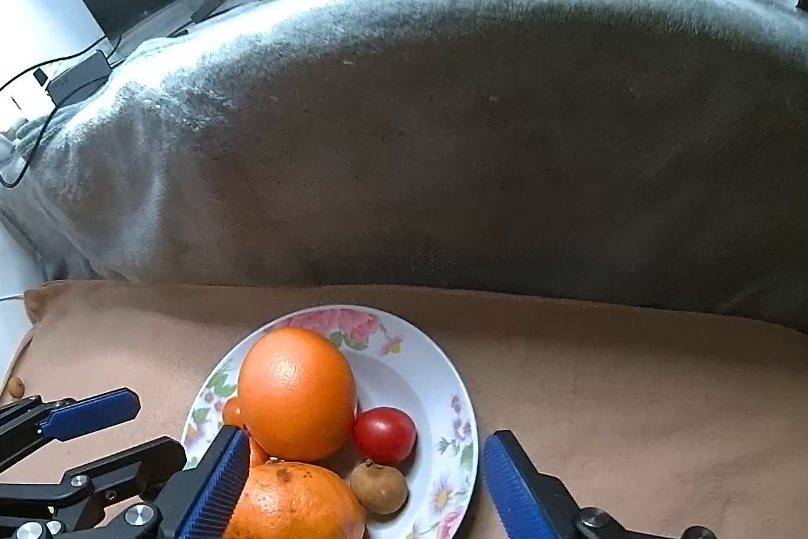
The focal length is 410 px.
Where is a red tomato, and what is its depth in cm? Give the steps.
Pixel: (384, 432)
Edge pixels: (353, 435), (416, 435)
Apparent span = 416 - 353 = 63 px
Physical span ≈ 3.2 cm
Depth = focal length × physical span / apparent span = 410 × 3.2 / 63 = 20.8 cm
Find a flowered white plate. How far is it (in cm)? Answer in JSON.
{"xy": [399, 369], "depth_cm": 22.7}
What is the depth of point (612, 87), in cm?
10.5
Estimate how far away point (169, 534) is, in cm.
6.7
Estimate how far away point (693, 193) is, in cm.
12.4
